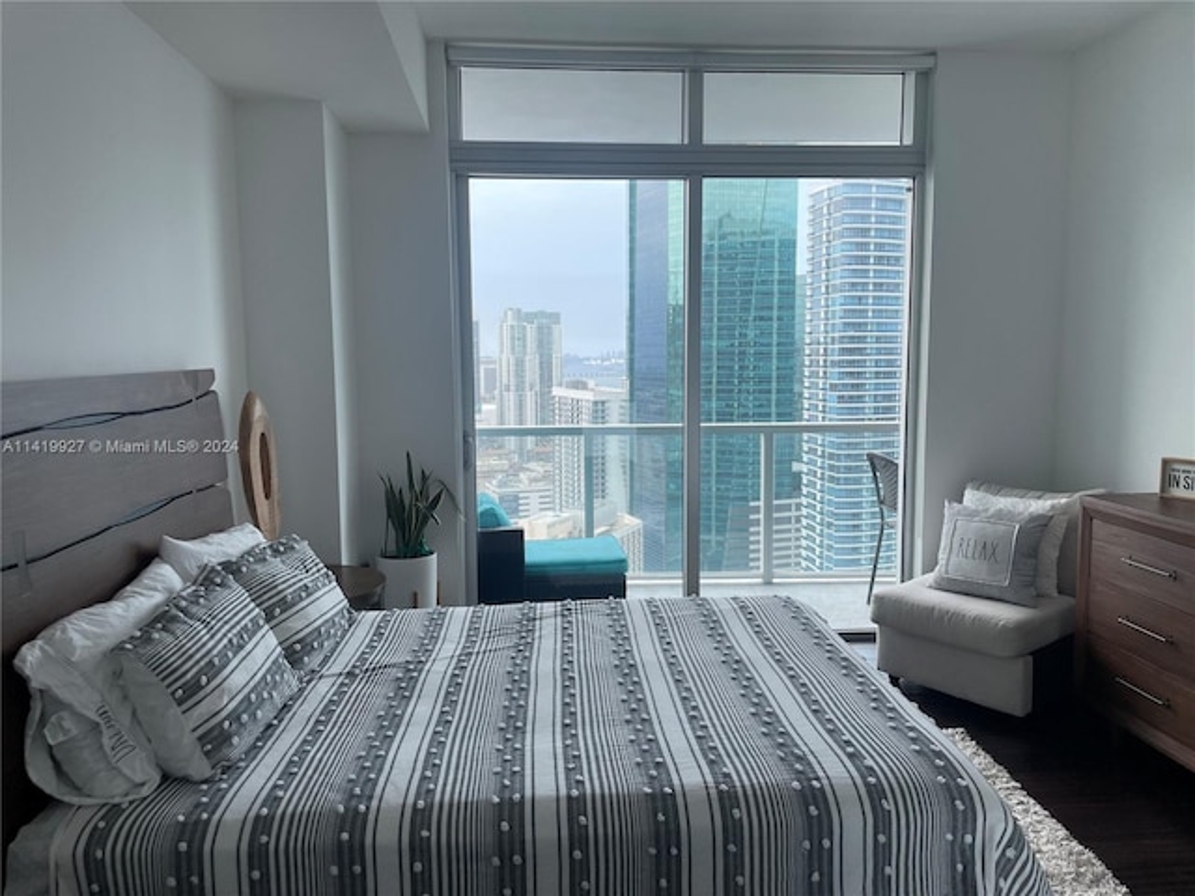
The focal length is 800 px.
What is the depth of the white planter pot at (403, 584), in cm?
341.2
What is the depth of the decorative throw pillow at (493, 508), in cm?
387.5
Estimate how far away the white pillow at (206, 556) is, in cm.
221.3
